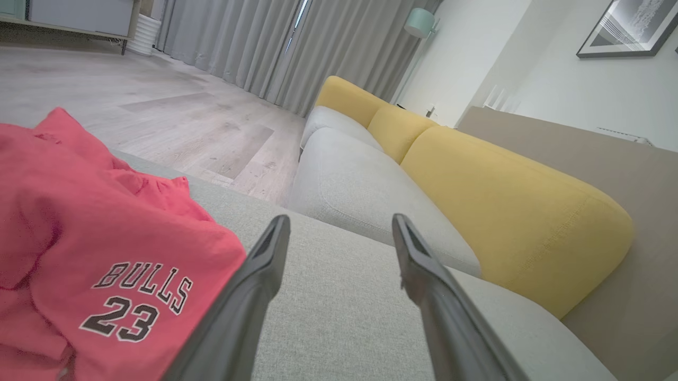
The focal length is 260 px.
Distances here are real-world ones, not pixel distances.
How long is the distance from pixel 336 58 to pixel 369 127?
1272 mm

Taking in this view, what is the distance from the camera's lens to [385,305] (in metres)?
0.317

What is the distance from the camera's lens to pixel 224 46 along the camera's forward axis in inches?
122.02

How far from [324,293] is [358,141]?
1283 millimetres

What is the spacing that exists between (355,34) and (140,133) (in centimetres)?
291.0

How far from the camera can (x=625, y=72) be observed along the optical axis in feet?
3.826

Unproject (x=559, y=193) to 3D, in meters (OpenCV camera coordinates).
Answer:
(0.619, -0.026, 0.713)

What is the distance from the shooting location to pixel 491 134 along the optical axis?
4.927 ft

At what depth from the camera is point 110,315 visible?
0.159 m

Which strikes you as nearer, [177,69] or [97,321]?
[97,321]

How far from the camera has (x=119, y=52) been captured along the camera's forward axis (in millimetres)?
2204

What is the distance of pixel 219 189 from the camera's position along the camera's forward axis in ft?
1.337

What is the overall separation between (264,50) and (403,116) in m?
2.222

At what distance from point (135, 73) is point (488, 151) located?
2.443 meters

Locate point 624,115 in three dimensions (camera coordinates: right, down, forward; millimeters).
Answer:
(1304, -404, 1116)

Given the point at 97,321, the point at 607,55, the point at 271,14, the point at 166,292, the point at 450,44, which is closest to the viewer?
the point at 97,321

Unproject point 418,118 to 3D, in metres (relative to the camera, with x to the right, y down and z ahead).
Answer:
(0.547, -0.587, 1.790)

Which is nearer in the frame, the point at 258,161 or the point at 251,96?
the point at 258,161

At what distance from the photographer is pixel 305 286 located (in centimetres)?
28.6

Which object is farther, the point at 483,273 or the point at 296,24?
the point at 296,24

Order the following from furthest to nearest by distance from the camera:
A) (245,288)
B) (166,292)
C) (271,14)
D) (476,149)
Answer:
(271,14)
(476,149)
(166,292)
(245,288)

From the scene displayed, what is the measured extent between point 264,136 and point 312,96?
1728 mm

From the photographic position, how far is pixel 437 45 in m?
2.694
